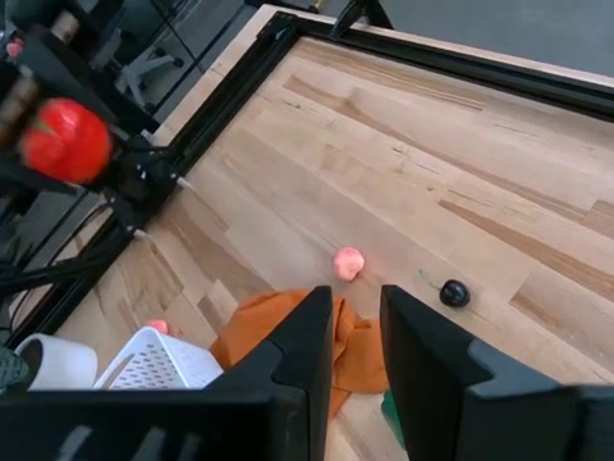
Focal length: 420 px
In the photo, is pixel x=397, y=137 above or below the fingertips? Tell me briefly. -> In the photo, pixel x=397, y=137 is above the fingertips.
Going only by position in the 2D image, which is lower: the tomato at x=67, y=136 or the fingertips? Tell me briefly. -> In the 2D image, the fingertips appear lower than the tomato at x=67, y=136.
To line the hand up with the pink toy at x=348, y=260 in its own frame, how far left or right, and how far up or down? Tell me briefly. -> You'd move 16mm to the right and 119mm down.
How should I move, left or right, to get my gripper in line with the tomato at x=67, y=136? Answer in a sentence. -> Relative to my fingers, the tomato at x=67, y=136 is on my left.
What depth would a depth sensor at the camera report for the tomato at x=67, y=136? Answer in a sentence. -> The distance from the camera to the tomato at x=67, y=136 is 271mm.
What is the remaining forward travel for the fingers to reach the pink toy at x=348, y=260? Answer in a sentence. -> The forward distance from the fingertips along the tool axis to the pink toy at x=348, y=260 is 285mm.
